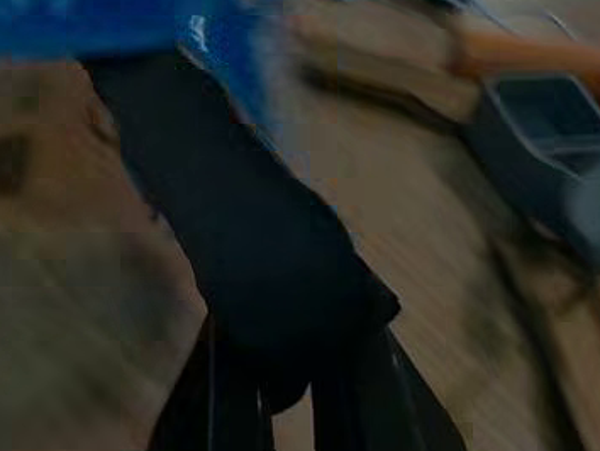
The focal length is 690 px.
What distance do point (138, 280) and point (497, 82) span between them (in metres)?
0.211

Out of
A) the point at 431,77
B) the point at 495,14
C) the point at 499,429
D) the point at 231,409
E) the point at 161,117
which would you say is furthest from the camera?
the point at 495,14

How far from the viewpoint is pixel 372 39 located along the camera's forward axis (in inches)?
17.80

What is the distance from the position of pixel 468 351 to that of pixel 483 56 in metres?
0.191

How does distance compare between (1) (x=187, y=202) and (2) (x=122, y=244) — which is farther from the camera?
(2) (x=122, y=244)

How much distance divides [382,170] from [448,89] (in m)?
0.074

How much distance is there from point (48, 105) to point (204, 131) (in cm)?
27.0

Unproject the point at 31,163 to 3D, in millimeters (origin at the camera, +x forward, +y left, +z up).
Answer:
(301, 122, 28)

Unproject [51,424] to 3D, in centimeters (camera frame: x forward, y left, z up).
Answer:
(20.2, 7.5, -6.0)

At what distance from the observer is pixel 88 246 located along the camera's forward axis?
26.5cm

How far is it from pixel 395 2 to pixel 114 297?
354 millimetres

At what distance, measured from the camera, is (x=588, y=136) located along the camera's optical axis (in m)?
0.342

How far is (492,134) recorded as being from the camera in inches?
13.54

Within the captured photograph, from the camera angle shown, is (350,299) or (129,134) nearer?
(350,299)

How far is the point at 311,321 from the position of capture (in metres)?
0.079

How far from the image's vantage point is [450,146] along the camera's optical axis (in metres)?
0.383

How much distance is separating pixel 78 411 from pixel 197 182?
5.49 inches

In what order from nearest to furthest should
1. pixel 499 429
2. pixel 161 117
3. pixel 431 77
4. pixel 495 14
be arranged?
pixel 161 117, pixel 499 429, pixel 431 77, pixel 495 14

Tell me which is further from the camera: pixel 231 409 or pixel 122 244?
pixel 122 244

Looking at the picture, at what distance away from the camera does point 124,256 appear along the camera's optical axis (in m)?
0.264

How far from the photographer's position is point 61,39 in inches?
4.96

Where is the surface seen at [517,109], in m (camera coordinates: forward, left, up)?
(0.369, -0.112, 0.061)

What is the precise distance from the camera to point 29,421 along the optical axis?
0.660 feet
